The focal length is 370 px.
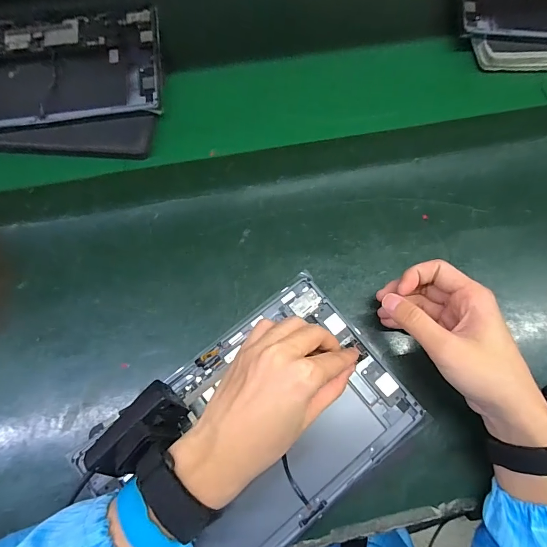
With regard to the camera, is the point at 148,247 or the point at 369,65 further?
the point at 369,65

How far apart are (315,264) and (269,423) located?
7.18 inches

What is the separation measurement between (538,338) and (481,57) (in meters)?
0.341

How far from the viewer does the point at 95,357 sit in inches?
14.04

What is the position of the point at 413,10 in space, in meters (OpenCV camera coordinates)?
(0.209, -0.381, 0.551)

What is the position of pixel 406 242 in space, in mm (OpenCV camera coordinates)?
(144, -32, 382)

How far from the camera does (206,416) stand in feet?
0.849

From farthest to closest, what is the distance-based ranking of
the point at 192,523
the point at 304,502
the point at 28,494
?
the point at 28,494, the point at 304,502, the point at 192,523

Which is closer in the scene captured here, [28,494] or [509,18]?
[28,494]

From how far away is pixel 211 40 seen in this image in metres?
0.604

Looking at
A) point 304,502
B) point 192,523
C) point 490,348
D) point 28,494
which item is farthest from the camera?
point 28,494

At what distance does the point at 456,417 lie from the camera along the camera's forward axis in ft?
1.051

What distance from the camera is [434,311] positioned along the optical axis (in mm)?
319

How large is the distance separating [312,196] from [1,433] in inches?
14.47

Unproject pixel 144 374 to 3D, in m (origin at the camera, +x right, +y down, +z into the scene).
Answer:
(-0.119, 0.097, 0.351)

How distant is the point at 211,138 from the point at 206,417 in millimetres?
316

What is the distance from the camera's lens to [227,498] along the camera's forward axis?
0.779 ft

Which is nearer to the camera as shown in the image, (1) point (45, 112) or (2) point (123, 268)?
(2) point (123, 268)

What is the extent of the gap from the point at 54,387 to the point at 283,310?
22.2 centimetres

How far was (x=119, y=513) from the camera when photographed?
0.239 metres

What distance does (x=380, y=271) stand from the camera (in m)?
0.368

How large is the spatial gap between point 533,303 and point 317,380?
26.4 centimetres

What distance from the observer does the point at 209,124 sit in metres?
0.447
